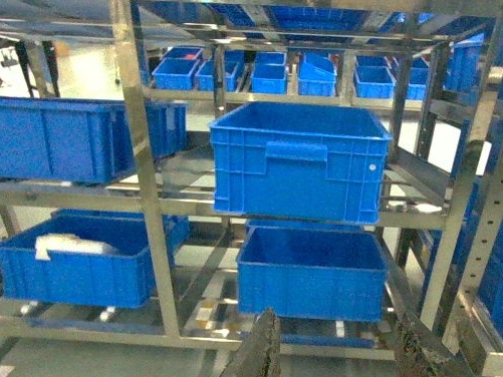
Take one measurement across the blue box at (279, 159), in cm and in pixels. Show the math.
True size ≈ 30.4 cm
Edge pixels: (214, 154), (384, 168)
Apparent size = √((384 − 214)² + (168 − 154)²) = 171 px
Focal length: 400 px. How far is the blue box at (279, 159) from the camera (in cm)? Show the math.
Depth = focal length × true size / apparent size = 400 × 30.4 / 171 = 71.1 cm
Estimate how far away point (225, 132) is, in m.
0.697
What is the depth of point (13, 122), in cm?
87.0
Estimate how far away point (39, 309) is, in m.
1.198
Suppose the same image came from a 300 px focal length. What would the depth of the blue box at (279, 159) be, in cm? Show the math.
Depth = focal length × true size / apparent size = 300 × 30.4 / 171 = 53.3 cm
